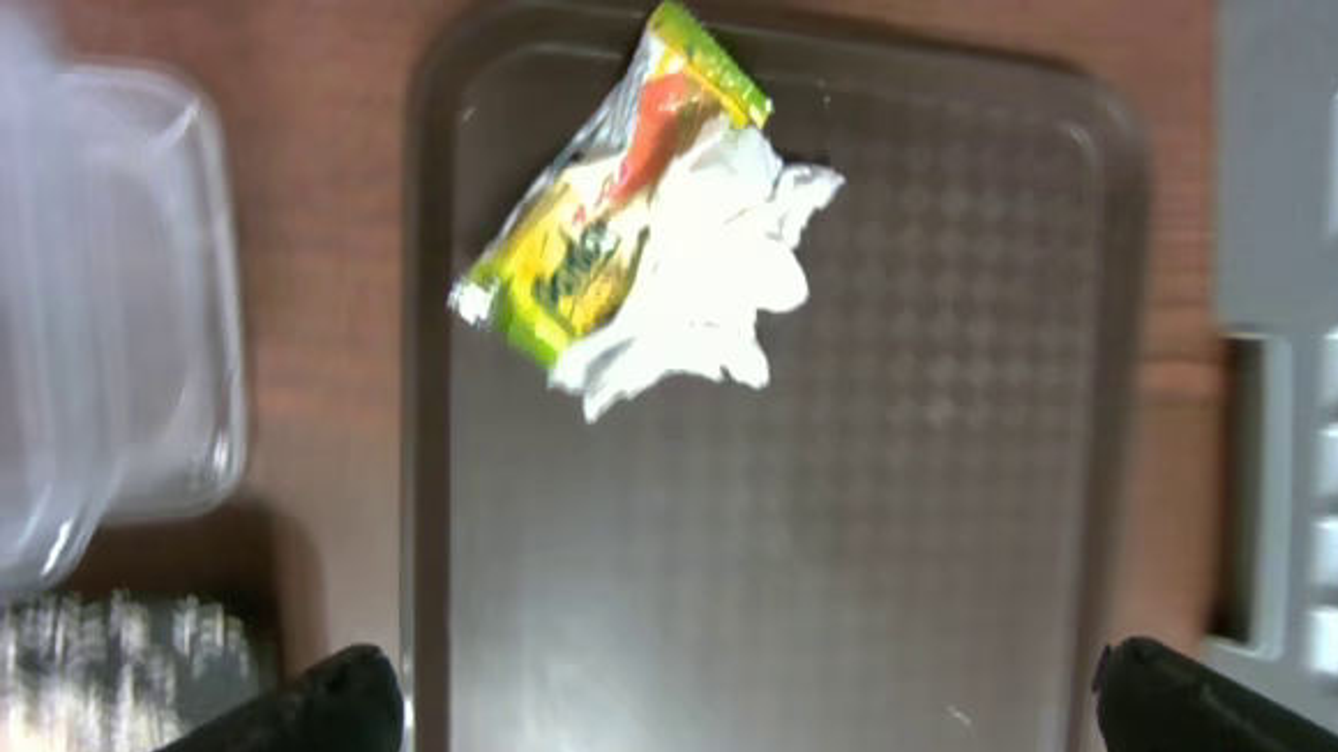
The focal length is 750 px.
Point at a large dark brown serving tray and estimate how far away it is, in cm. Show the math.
Pixel: (755, 598)
Opposite edges: (407, 417), (1124, 417)
Span in pixels = 1124 - 407 = 717 px
Actual span ≈ 29.8 cm
Distance from the camera = focal length * actual span / span in pixels = 750 * 29.8 / 717 = 31.2 cm
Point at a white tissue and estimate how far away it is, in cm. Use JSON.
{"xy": [734, 199], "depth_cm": 25.5}
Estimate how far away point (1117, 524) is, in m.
0.340
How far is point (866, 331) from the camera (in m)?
0.303
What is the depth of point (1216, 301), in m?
0.341
